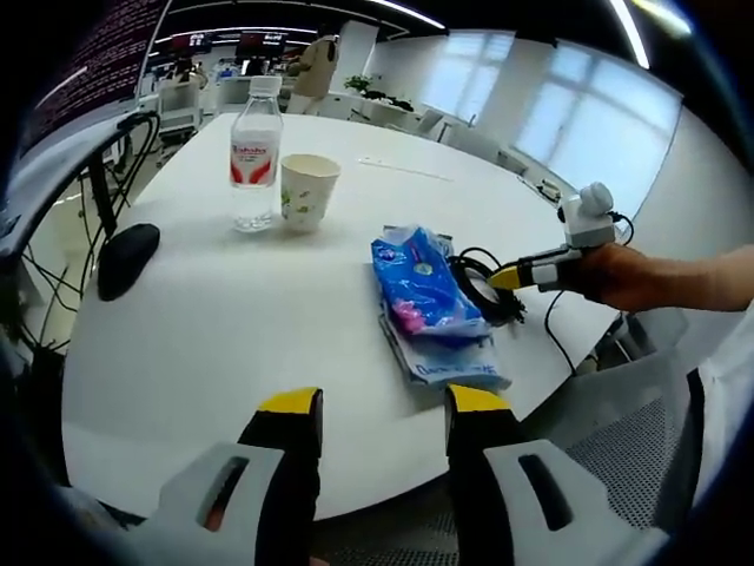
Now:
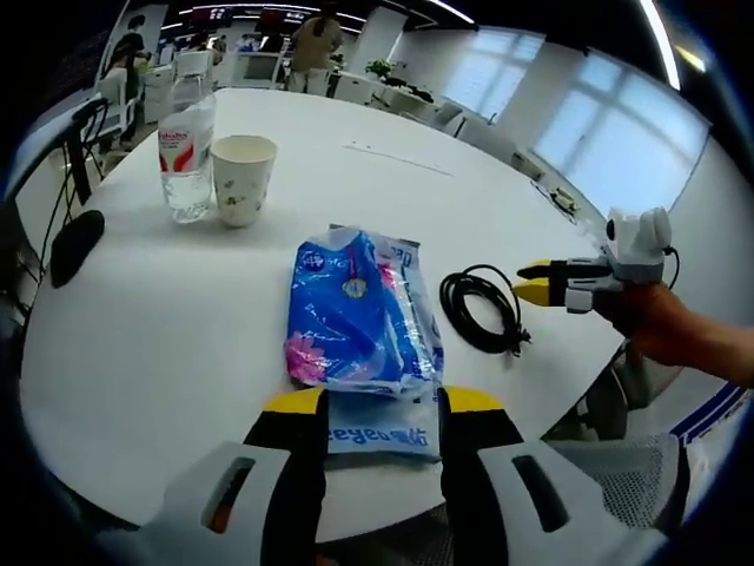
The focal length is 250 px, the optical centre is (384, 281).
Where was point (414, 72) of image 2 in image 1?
[390, 83]
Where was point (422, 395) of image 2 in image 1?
[483, 343]
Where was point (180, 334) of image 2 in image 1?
[283, 322]
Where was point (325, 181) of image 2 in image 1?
[359, 193]
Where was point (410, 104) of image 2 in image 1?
[391, 115]
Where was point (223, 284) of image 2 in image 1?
[310, 278]
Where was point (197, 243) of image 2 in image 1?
[271, 248]
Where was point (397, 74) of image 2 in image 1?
[375, 87]
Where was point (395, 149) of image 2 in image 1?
[400, 161]
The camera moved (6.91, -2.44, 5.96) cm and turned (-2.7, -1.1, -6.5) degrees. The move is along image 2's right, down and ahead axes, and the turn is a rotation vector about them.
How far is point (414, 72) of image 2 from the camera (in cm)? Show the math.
In image 1: (390, 83)
Lens distortion: too large to triangulate
Depth ≈ 378.9 cm
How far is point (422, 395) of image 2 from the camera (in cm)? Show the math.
In image 1: (483, 343)
Lens distortion: too large to triangulate
Depth ≈ 17.5 cm
